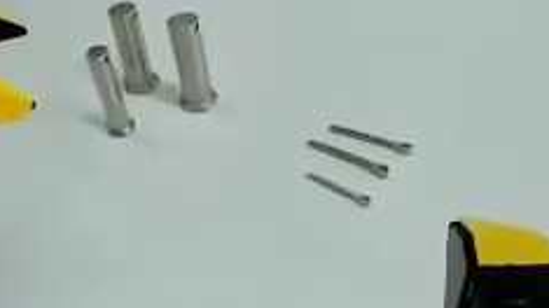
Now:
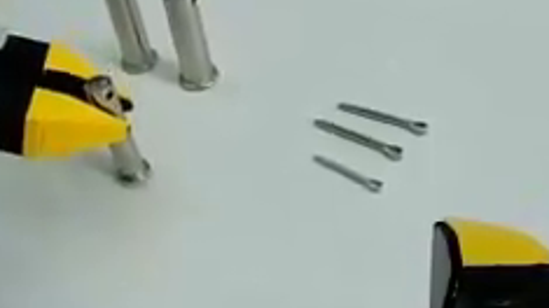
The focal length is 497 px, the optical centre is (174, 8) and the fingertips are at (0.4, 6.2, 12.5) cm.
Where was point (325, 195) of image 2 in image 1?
[317, 214]
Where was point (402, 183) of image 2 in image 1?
[389, 199]
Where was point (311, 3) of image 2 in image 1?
[304, 30]
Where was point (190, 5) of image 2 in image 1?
[193, 32]
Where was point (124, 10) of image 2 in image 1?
[129, 34]
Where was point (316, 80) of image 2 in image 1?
[309, 101]
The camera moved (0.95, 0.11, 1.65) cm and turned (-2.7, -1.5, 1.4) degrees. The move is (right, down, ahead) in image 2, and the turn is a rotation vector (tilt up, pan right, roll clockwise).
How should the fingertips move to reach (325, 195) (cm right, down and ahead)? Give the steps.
In image 1: (317, 214)
Lens distortion: too large to triangulate
Depth ≈ 21.8 cm
Right of the camera ≈ 7.2 cm
Down from the camera ≈ 8.9 cm
Offset = (right, down, depth) - fingertips = (7.2, 8.9, 21.8) - (0.4, 6.2, 12.5) = (6.8, 2.7, 9.3) cm
Would closing now pinch that exact spot? no
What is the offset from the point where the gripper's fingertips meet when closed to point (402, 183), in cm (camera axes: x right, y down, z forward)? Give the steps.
In image 1: (389, 199)
Lens distortion: too large to triangulate
Depth ≈ 21.0 cm
Right of the camera ≈ 10.9 cm
Down from the camera ≈ 8.4 cm
Offset = (right, down, depth) - fingertips = (10.9, 8.4, 21.0) - (0.4, 6.2, 12.5) = (10.5, 2.2, 8.5) cm
Would closing now pinch that exact spot? no
